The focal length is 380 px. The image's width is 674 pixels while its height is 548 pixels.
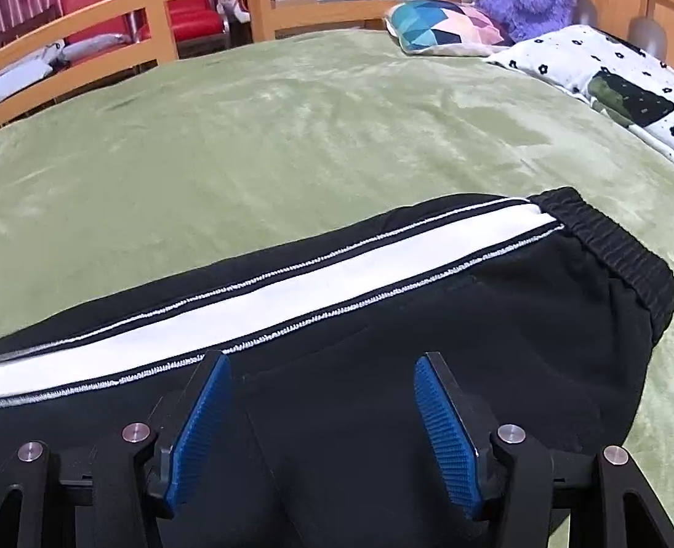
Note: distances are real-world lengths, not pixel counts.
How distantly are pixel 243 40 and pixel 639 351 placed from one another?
1895 mm

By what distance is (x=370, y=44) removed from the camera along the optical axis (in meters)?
0.85

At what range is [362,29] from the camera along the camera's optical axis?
38.11 inches

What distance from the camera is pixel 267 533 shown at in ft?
0.52

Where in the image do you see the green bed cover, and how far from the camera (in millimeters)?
[252,138], 495 millimeters

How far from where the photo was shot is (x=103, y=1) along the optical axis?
0.64 m

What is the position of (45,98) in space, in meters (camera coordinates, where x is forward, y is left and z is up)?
(0.732, 0.797, 0.477)

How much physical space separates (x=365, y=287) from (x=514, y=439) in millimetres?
175

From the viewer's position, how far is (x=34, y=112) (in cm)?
74.5

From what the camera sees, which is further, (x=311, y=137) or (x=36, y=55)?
(x=36, y=55)

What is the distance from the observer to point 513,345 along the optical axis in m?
0.21

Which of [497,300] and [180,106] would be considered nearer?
[497,300]

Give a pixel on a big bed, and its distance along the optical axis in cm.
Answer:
(314,113), 54.0 cm

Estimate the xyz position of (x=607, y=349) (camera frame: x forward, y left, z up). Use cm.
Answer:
(18.5, -16.5, -4.7)

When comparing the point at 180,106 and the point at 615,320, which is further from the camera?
the point at 180,106

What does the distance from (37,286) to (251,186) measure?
26.6 centimetres

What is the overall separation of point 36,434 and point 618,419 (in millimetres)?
367

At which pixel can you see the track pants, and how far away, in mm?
(376, 396), 206 mm

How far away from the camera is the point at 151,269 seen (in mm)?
319

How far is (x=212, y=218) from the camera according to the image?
36.7 centimetres
